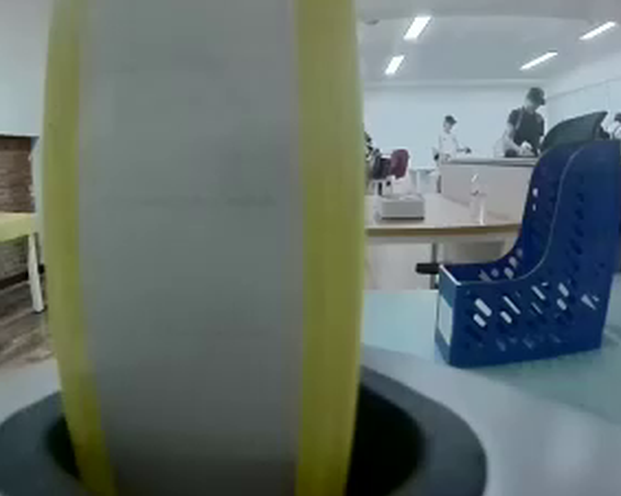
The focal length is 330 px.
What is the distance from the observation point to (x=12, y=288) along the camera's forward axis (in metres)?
2.234

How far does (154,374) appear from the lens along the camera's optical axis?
2.10 inches

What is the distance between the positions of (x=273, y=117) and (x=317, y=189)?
0.043 feet

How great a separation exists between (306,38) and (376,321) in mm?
633

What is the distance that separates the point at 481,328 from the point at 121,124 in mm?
525

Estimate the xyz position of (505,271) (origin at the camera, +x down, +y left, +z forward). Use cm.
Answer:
(5.0, -34.2, 57.0)

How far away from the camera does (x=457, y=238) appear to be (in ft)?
4.584

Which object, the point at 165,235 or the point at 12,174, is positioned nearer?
the point at 165,235

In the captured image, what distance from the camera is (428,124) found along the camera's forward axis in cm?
487.6

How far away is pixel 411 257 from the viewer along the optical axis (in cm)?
324.2

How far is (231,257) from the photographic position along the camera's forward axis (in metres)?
0.050

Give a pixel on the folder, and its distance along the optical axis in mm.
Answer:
(200, 130), 46 mm

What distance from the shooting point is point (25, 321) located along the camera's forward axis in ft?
5.989

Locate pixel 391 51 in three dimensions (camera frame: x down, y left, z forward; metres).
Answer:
(-2.939, -1.362, 4.558)

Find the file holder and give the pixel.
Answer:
(538,257)

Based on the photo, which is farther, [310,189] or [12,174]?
[12,174]

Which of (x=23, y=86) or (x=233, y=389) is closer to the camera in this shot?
(x=233, y=389)

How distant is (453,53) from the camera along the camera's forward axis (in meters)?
4.521

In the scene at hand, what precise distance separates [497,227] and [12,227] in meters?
2.708
